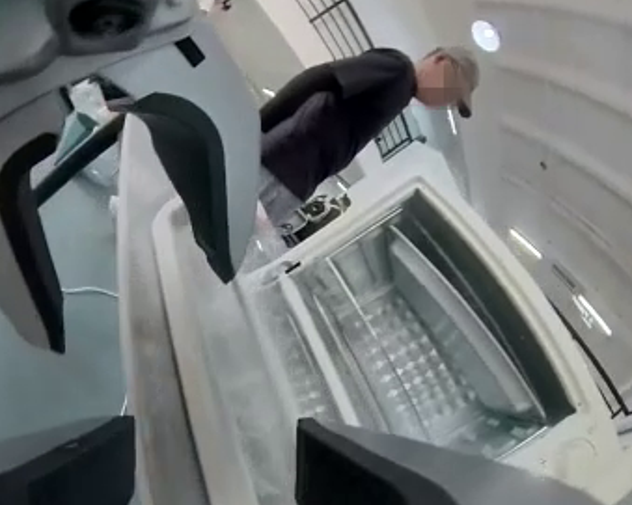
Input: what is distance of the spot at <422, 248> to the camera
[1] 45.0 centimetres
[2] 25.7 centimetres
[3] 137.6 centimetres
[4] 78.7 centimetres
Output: 1
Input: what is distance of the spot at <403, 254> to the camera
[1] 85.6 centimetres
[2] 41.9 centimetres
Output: 2
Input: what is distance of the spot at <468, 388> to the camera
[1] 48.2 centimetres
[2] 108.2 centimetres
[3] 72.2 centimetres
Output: 1
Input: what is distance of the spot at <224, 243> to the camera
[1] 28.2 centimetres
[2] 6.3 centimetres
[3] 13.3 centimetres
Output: 3
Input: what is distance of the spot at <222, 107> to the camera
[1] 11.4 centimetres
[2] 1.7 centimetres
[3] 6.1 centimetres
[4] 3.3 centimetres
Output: 1
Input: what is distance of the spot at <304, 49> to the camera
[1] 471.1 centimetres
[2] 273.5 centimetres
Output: 1
